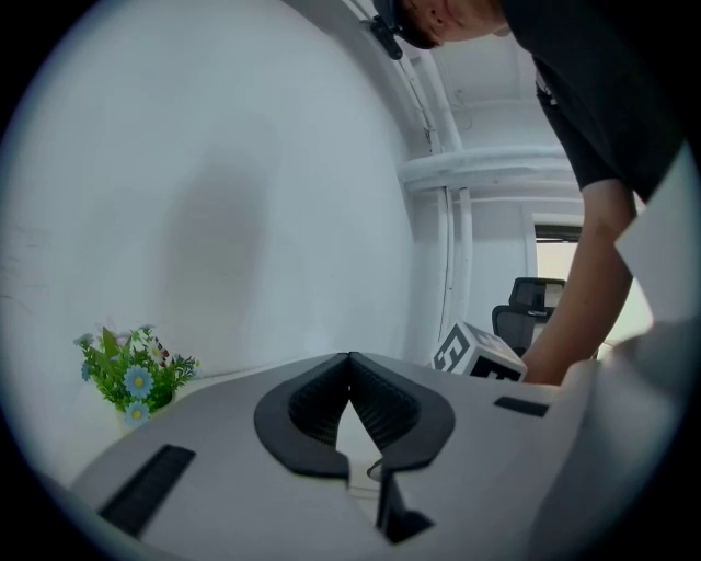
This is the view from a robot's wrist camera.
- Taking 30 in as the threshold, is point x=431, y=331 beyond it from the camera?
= yes
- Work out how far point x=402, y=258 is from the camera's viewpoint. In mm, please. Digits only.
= 1264
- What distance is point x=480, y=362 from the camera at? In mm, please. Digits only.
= 102
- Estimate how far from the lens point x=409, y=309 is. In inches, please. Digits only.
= 56.8
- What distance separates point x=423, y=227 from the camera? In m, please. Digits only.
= 1.482
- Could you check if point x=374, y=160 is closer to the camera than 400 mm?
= no
